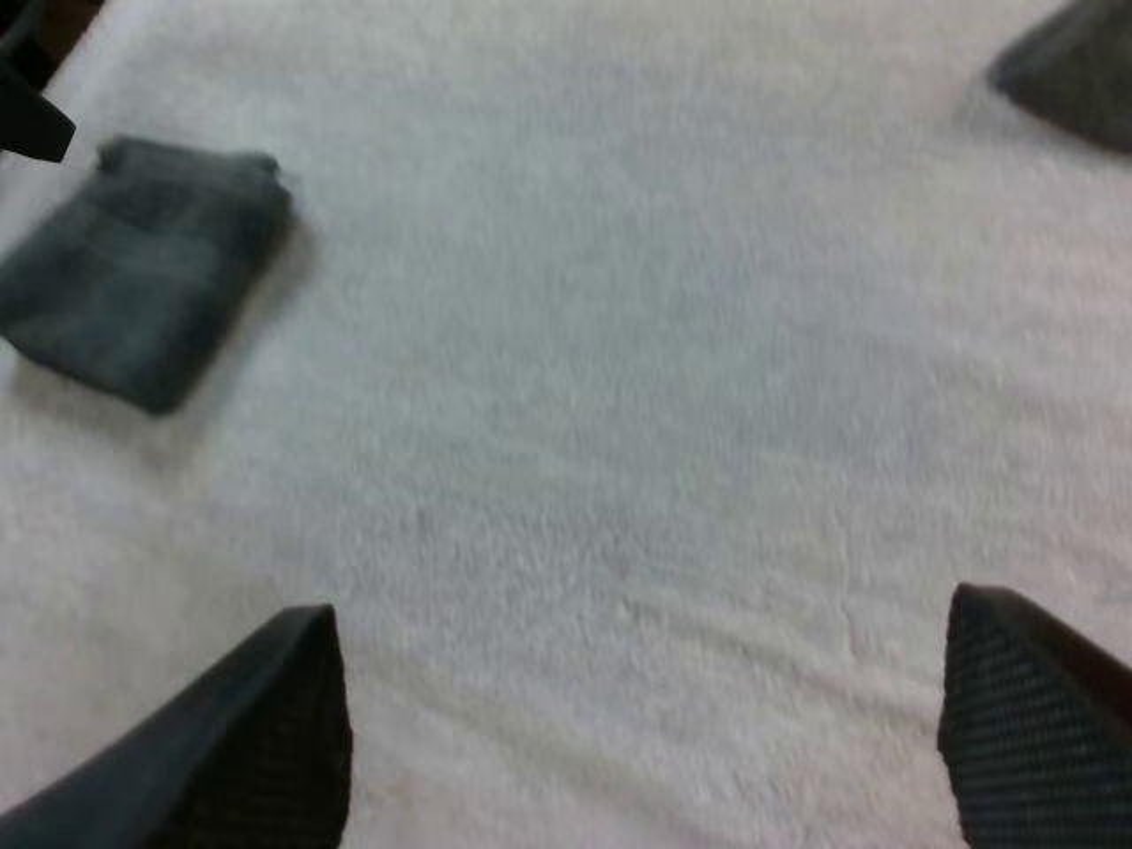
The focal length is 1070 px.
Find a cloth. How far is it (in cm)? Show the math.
Position in the image: (124, 292)
Edges: (71, 373), (196, 152)
Size in pixels = sqrt((196 - 71)**2 + (373 - 152)**2) = 254 px
Real size ~ 14.2 cm
Distance from the camera = focal length * real size / size in pixels = 1070 * 14.2 / 254 = 59.8 cm
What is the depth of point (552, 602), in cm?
47.4
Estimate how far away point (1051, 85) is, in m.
0.500
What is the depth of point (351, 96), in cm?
64.1
